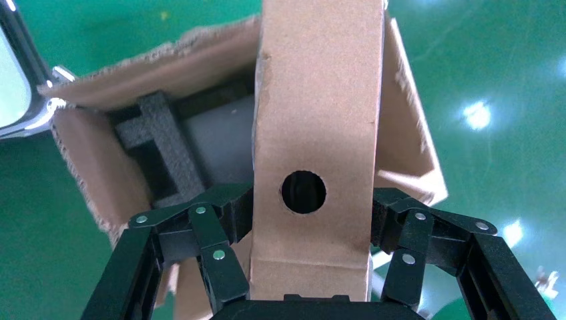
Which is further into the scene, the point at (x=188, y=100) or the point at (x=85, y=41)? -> the point at (x=188, y=100)
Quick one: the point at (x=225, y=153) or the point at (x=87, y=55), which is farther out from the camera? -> the point at (x=225, y=153)
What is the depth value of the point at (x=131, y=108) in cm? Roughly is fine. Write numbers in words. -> forty-seven centimetres
